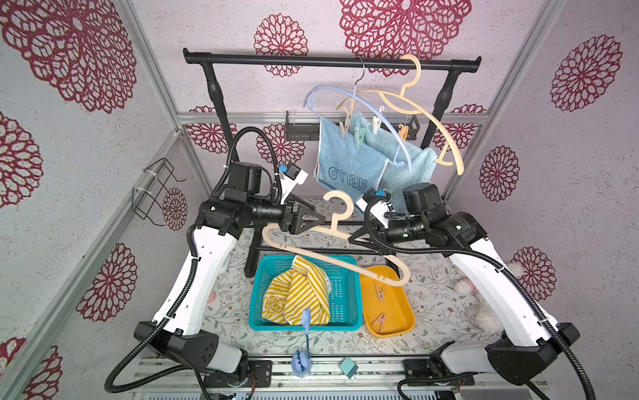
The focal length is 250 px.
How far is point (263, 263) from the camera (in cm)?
89.3
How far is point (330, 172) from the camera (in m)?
0.85
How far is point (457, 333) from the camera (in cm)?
83.3
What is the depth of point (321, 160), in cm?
84.7
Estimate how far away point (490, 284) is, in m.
0.43
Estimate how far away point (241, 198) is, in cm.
50.2
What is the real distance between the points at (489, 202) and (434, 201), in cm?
66.1
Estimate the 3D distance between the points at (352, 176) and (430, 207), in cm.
33.1
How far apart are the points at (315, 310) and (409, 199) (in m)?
0.49
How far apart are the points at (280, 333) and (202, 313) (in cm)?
49.1
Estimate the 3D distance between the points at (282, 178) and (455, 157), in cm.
40.1
